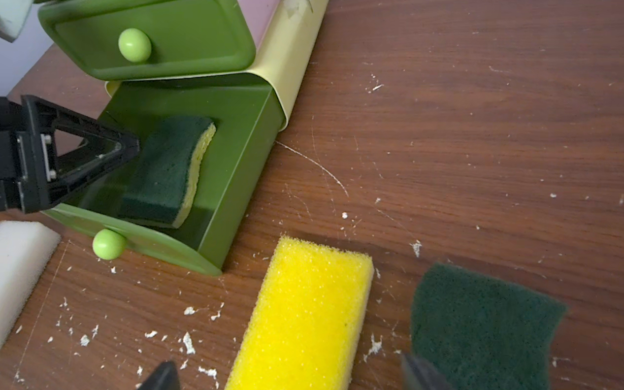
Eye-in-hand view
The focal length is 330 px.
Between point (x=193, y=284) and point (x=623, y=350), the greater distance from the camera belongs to point (x=193, y=284).
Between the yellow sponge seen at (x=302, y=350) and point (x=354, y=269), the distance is six centimetres.
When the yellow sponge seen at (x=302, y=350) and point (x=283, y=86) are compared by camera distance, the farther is point (x=283, y=86).
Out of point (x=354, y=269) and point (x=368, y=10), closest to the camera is point (x=354, y=269).
